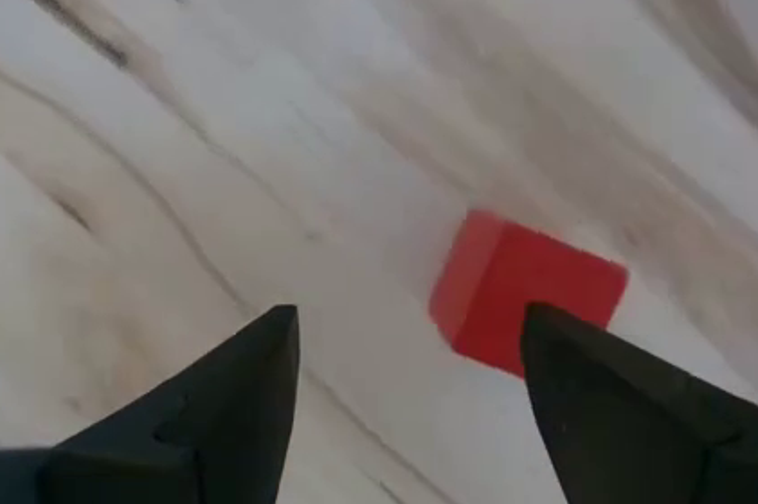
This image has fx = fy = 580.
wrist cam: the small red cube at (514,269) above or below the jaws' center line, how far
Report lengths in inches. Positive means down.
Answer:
-0.3
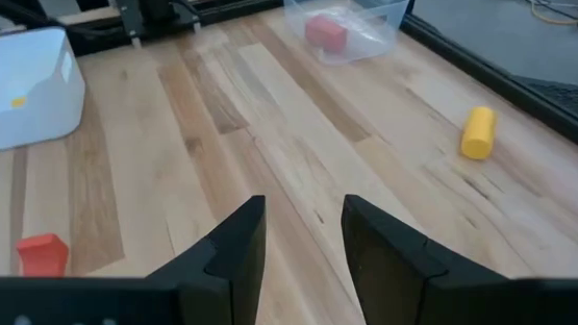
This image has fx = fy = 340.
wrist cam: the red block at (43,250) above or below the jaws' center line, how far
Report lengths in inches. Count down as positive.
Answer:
+4.9
